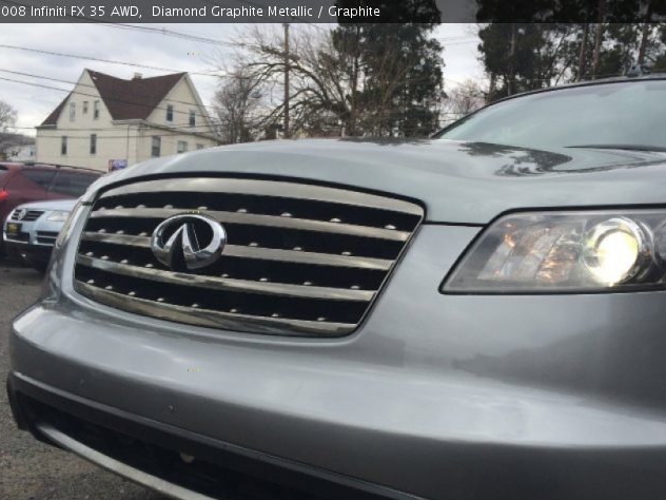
quick check: the headlight lens at (626, 249) or the surface at (289, 159) closer to cam? The headlight lens at (626, 249).
What depth does the camera see the chrome grille at (258, 260) at? Roughly is fine. 7 feet.
How far apart, point to point, are the headlight lens at (626, 249) and the chrome grille at (258, 260)? Roughly is fine. 2 feet.
How far is the car hood at (462, 175) from where the picture was taken? Roughly is fine. 6 feet.
How far away does the surface at (537, 399) sit from the point where this was shot? Roughly is fine. 6 feet.
Quick one: depth of the surface at (280, 219)? Roughly is fine. 6 feet.
